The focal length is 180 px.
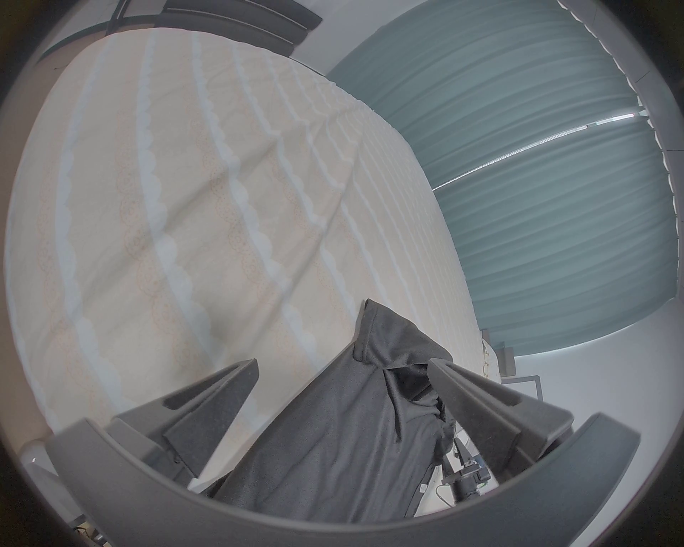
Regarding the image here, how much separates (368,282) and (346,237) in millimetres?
70

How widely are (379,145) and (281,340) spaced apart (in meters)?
0.597

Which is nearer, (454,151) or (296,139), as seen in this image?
(296,139)

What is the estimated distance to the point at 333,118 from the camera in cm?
32.4

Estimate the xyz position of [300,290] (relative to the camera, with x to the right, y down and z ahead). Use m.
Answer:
(-0.039, 0.017, 0.175)

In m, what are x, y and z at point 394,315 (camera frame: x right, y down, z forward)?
(0.071, 0.057, 0.241)

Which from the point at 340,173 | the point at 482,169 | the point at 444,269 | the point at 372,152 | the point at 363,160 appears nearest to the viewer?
the point at 340,173

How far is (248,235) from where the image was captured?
150 millimetres

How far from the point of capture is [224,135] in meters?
0.145

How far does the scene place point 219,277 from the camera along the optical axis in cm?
12.5

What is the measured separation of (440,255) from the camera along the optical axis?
64.0 cm

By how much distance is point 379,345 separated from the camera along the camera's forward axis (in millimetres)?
194

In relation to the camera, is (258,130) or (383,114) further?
(383,114)

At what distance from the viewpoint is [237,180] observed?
15.0cm

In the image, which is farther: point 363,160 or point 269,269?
point 363,160

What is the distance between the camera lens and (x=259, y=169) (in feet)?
0.558

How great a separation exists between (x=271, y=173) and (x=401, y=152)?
0.771 m

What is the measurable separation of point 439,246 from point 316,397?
2.348 feet

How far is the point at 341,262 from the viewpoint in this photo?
0.228 m

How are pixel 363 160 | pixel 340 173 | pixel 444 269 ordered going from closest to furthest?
pixel 340 173, pixel 363 160, pixel 444 269

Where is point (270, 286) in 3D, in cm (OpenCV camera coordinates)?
(-6.1, 1.1, 15.3)

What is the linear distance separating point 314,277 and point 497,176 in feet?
5.061

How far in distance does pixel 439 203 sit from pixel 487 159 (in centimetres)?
50.0
